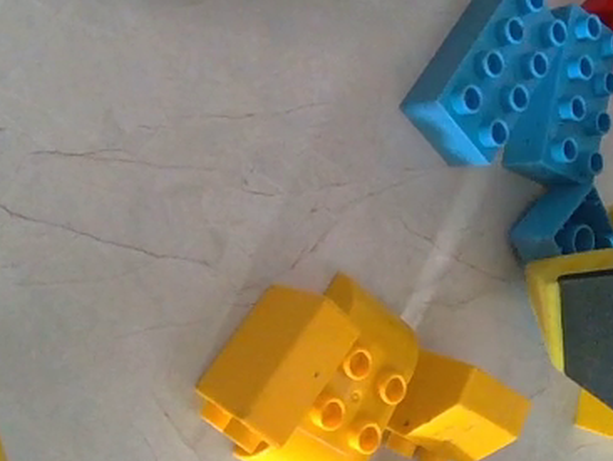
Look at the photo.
If this photo were flipped horizontally, left to right, would the yellow lego @ (x=458, y=416) be on the right or left side of the blue lego @ (x=565, y=223)?
=> Right.
Which of the yellow lego @ (x=458, y=416) or the blue lego @ (x=565, y=223) could be slid right, as the camera sees it, without getting any closer to the other?
=> The blue lego.
